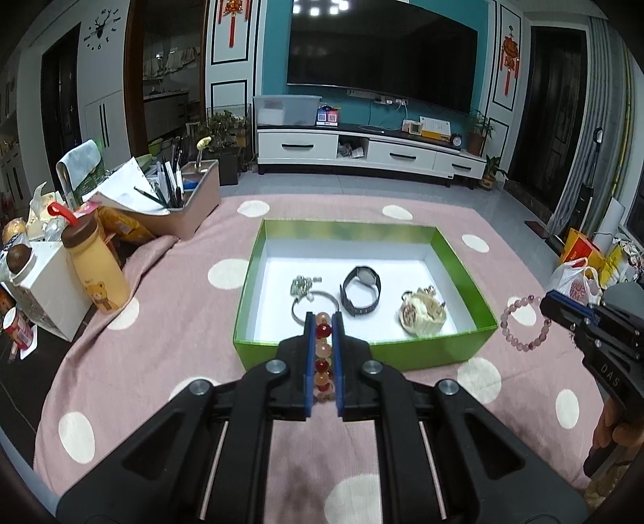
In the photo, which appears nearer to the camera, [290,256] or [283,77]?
[290,256]

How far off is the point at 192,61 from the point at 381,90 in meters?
3.010

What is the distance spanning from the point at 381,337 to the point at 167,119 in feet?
12.039

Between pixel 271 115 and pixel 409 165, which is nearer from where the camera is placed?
pixel 271 115

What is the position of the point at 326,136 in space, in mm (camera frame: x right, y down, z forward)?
(32, -877, 1688)

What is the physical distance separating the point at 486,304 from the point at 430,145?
1.920 m

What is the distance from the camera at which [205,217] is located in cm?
47.9

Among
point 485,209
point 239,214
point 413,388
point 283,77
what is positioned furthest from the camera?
point 485,209

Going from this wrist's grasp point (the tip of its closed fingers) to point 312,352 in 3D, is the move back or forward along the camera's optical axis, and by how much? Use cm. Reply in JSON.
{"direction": "back", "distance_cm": 4.0}

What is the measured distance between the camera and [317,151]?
1.759 meters

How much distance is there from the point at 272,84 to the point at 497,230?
2098 millimetres

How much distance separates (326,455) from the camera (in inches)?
6.95

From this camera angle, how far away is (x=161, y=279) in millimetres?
334

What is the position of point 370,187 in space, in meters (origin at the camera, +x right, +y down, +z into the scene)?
(0.367, -0.511, 1.797)

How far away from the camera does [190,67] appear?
99.97 inches

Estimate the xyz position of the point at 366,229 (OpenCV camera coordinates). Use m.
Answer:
(0.067, -0.039, 0.369)

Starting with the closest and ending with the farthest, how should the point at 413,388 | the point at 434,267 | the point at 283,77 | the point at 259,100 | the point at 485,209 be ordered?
the point at 413,388, the point at 434,267, the point at 259,100, the point at 283,77, the point at 485,209

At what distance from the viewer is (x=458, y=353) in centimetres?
23.8

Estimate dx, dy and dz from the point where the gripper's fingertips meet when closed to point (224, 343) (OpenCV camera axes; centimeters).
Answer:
(-11.7, 7.1, 13.7)

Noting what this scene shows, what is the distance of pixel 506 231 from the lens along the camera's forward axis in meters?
1.493

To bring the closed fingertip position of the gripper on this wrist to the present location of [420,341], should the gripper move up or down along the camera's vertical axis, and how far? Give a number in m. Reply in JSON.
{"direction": "down", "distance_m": 0.045}

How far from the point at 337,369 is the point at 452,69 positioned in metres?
2.497

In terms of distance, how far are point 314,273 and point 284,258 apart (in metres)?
0.057

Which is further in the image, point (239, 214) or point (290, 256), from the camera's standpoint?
point (239, 214)

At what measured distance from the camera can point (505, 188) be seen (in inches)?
89.70

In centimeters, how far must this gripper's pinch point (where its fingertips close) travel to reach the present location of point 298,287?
20.7

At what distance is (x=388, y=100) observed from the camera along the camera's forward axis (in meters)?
1.773
